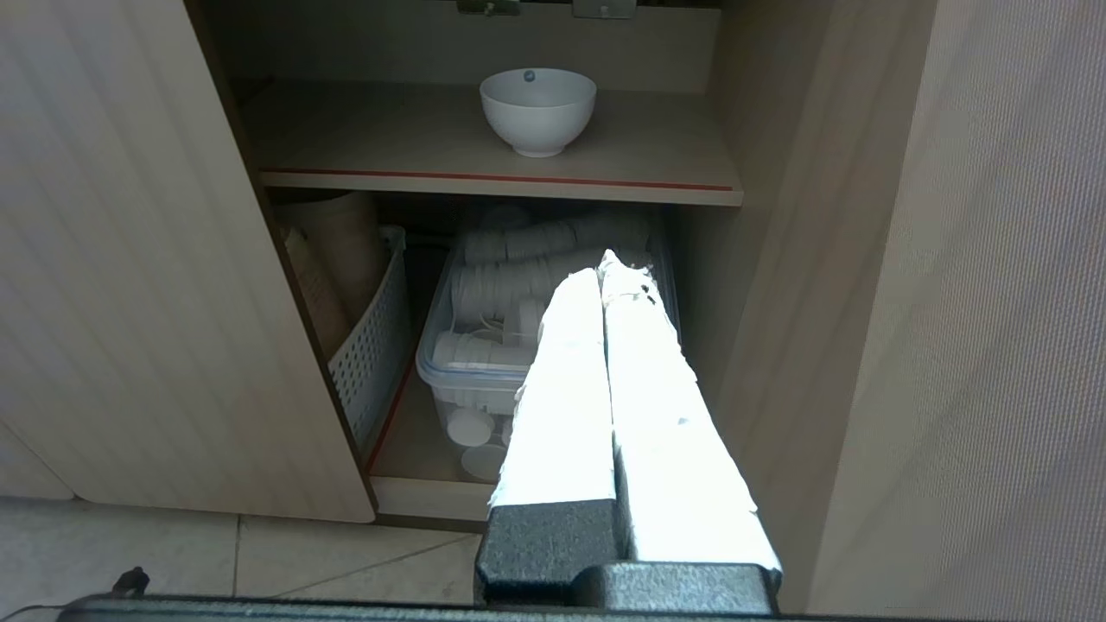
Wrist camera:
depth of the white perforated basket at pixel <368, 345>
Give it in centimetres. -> around 76 centimetres
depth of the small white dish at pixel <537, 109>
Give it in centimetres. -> around 52 centimetres
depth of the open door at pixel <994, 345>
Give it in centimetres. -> around 21 centimetres
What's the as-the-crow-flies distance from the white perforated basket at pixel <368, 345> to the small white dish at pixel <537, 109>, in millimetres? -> around 411 millimetres
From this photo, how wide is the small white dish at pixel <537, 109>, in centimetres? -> around 11 centimetres
